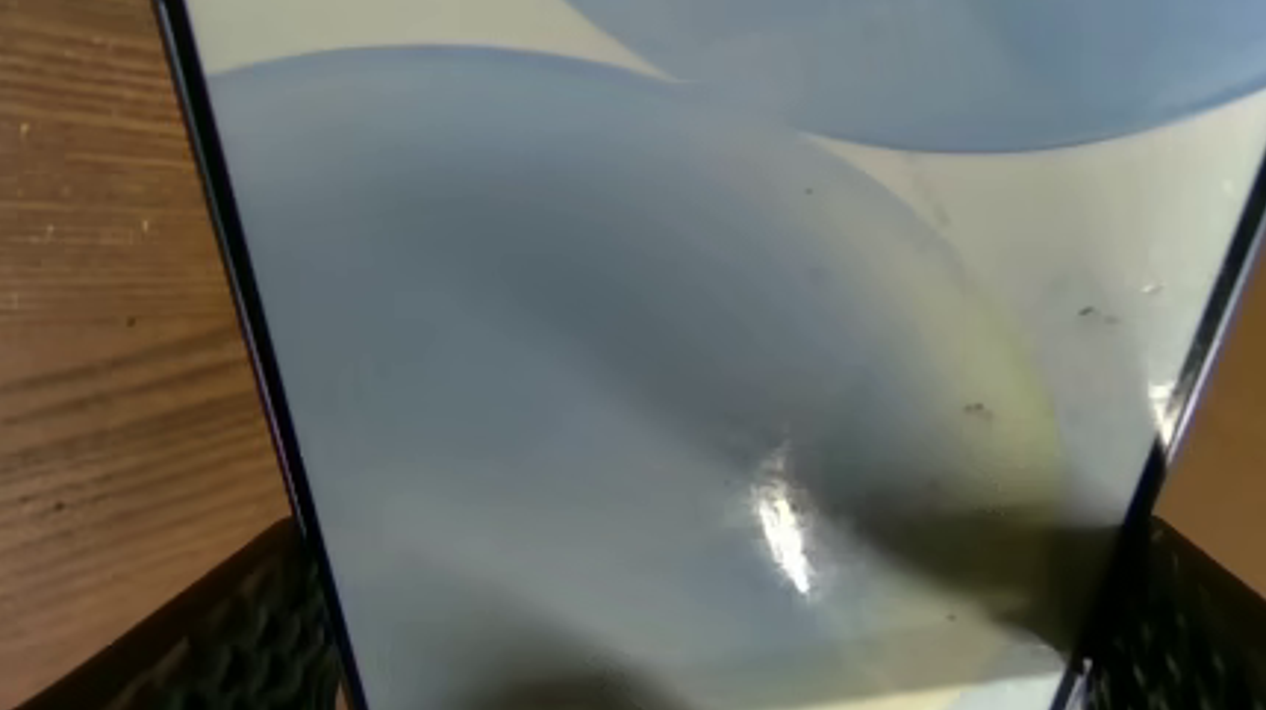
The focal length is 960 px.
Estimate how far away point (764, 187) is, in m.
0.069
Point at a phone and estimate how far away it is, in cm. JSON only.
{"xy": [746, 95], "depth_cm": 6.5}
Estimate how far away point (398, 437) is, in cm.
8.0
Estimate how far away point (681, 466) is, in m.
0.082
